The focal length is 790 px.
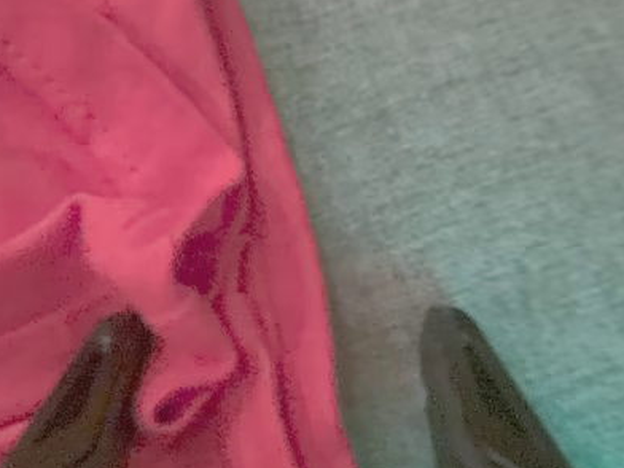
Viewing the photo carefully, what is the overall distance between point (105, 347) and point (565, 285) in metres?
0.056

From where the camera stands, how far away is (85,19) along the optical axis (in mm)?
98

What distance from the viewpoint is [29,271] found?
0.092m

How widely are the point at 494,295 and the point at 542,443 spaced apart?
22 millimetres

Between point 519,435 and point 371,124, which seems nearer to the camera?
point 519,435

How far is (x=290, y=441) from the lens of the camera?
0.089 metres

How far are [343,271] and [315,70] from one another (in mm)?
29

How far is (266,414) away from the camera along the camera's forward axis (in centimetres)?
9.0

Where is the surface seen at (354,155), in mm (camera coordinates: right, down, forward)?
(5, -10, 105)

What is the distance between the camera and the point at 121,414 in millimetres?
87

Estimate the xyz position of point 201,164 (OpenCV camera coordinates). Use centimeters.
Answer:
(-1.4, -0.9, 9.7)

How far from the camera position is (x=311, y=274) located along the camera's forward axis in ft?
0.318

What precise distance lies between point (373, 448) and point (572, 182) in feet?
0.137

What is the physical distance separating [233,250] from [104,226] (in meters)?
0.016

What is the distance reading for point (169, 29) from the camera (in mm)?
100

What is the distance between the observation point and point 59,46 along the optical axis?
0.324ft

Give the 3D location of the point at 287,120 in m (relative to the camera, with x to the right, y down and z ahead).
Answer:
(-0.003, -0.015, 0.108)

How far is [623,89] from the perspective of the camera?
4.13 inches

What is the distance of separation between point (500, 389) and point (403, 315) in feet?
0.053
